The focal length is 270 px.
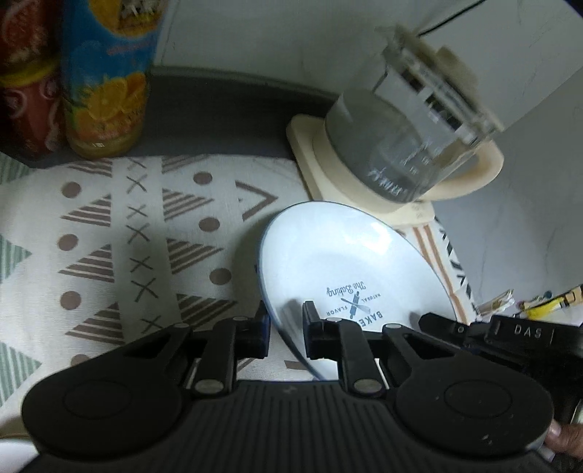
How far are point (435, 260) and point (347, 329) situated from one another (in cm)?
33.0

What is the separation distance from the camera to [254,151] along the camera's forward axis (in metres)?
0.27

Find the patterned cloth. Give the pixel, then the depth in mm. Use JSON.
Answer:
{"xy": [109, 237], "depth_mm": 174}

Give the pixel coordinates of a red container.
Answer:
[25, 98]

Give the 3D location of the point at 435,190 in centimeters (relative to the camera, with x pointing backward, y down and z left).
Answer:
(-31.6, -6.6, -19.5)

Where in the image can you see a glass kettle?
(401, 146)

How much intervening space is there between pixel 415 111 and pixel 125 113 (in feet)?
0.77

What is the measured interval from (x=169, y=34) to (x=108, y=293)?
0.24 m

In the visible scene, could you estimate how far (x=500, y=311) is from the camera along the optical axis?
572 millimetres

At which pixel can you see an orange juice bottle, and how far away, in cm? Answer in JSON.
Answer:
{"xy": [106, 91], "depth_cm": 13.7}

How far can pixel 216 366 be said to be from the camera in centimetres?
6.8

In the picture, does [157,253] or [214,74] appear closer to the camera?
[157,253]

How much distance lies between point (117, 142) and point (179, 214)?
0.09m

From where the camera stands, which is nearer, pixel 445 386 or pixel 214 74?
pixel 445 386

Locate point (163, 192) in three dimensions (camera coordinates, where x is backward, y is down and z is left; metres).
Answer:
(-0.210, -0.041, 0.105)

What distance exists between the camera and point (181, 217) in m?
0.21

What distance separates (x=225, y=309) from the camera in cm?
19.7

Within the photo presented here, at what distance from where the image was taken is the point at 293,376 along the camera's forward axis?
19.6 cm

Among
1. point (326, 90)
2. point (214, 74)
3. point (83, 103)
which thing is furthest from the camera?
point (326, 90)

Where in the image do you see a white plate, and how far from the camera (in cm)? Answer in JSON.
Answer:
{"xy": [339, 254], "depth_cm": 21.3}

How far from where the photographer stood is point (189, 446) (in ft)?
0.13

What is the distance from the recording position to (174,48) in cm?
20.4
